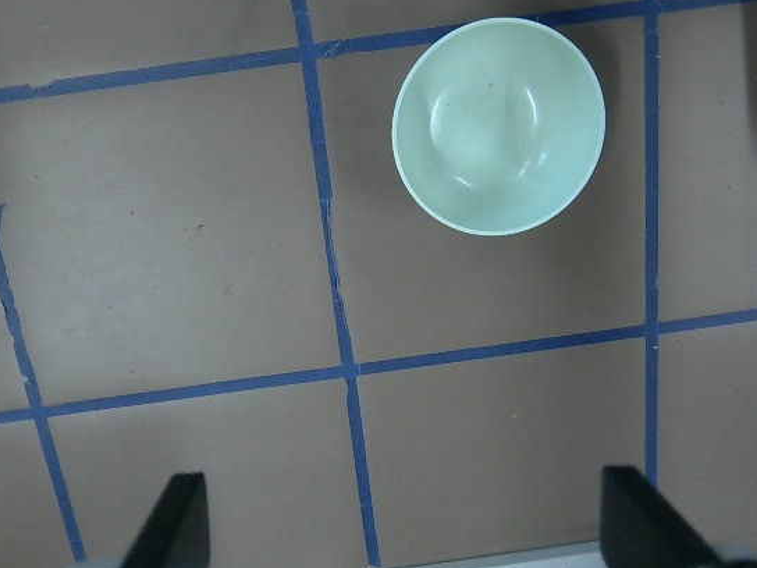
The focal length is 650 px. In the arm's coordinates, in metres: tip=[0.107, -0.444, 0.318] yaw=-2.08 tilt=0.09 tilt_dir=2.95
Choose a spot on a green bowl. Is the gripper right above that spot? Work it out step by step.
Green bowl: at (498, 117)
Going straight down, the gripper lands at: (355, 240)
Error right in the picture ≈ 0.103 m
Error up in the picture ≈ 0.088 m
Picture right, in the arm's axes = (cos(yaw), sin(yaw)) = (cos(-2.08), sin(-2.08)) = (-0.487, -0.873)
Picture up, in the arm's axes = (-sin(yaw), cos(yaw)) = (0.873, -0.487)
Move = error right × picture right + error up × picture up = 0.103 × (-0.487, -0.873) + 0.088 × (0.873, -0.487) = (0.027, -0.133) m
New position = tip + move = (0.107, -0.444) + (0.027, -0.133) = (0.134, -0.577) m
Distance to move = √(0.027² + (-0.133)²) = 0.136 m
Lined up (within 0.02 m)? 0.136 ≥ 0.02, so no
